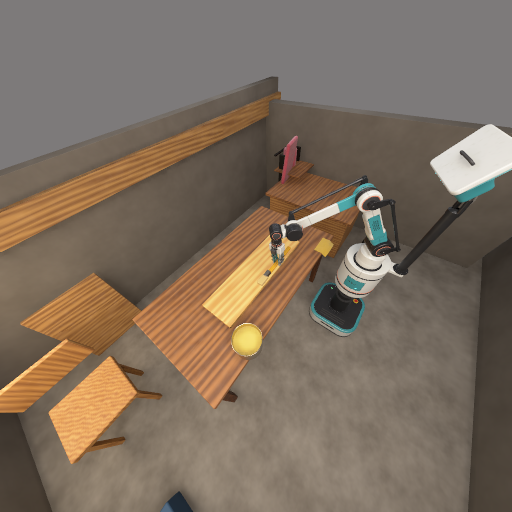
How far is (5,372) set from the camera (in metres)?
1.56

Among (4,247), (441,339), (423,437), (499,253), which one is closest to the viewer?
(4,247)

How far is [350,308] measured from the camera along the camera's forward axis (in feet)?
6.35

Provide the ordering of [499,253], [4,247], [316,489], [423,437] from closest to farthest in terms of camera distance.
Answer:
[4,247], [316,489], [423,437], [499,253]

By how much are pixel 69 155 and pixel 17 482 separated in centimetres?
229.7

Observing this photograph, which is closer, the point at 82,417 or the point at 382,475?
the point at 82,417

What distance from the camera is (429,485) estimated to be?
132.1 cm

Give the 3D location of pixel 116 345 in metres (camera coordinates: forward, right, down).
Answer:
(2.028, -1.486, 0.953)

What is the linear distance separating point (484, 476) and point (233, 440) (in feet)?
5.61

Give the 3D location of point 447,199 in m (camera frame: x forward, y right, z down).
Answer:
(2.060, 2.073, -0.612)

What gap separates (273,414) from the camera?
160.4 centimetres

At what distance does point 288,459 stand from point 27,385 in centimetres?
179.3

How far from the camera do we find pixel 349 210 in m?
2.19

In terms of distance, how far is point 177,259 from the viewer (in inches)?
100.02

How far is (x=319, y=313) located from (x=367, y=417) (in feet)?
2.85

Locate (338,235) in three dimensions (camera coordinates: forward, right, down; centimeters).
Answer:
(228.4, 99.0, -24.6)

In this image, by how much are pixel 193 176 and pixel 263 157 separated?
1.39 metres

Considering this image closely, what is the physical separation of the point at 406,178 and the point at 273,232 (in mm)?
2113

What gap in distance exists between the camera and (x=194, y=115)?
1870 millimetres

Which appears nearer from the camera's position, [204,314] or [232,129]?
[204,314]

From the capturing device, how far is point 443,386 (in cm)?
165.8

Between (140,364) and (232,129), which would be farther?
(232,129)

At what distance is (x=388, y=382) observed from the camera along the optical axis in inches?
66.82
